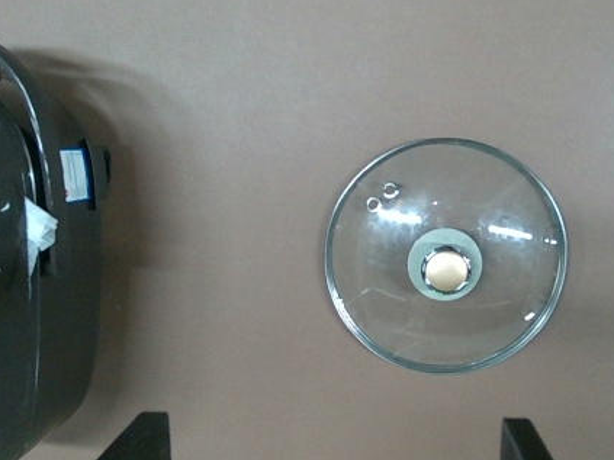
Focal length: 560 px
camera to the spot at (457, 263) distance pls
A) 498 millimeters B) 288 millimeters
A
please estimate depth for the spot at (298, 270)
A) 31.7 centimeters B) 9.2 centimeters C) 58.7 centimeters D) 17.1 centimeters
C
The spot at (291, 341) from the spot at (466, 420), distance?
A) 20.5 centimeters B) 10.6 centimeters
A
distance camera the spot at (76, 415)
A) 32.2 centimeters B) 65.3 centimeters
B
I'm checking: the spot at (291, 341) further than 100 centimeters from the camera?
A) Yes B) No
B
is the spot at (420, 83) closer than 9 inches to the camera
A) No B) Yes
A
